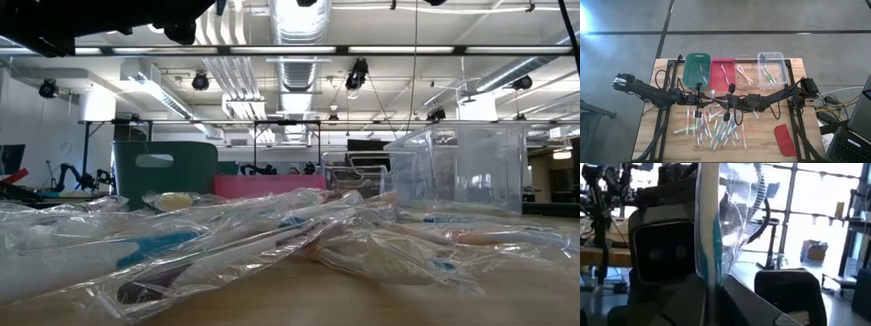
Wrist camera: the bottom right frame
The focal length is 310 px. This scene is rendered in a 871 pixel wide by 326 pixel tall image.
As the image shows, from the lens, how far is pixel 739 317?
0.079 metres

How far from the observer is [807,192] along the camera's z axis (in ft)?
15.602

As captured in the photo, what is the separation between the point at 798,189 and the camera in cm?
474.4

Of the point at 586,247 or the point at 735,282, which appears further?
the point at 586,247

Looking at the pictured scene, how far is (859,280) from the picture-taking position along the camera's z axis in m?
3.500

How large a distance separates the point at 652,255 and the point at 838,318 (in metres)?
3.426

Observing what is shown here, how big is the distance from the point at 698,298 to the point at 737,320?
12 mm

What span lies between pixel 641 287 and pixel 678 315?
13.2 cm

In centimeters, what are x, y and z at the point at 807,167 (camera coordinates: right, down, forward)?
(119.6, -115.3, 474.1)

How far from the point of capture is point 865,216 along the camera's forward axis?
3.890m

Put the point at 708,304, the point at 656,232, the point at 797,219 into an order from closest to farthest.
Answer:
1. the point at 708,304
2. the point at 656,232
3. the point at 797,219

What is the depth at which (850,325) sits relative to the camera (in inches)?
126.13

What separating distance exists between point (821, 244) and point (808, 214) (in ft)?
1.565

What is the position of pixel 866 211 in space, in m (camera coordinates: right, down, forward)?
(1.666, -0.396, 3.890)

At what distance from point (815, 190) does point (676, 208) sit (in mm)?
4814

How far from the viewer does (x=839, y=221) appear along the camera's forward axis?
4.308 meters

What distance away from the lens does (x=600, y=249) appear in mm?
1485

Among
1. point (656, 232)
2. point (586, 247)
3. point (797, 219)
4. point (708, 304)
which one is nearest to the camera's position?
point (708, 304)

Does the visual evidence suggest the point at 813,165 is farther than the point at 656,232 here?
Yes

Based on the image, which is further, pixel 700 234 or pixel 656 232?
pixel 656 232

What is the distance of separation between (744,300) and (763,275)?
0.124 metres

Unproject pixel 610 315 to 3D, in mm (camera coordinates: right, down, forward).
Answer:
(-64, 40, 167)

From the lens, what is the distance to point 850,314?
3478 millimetres
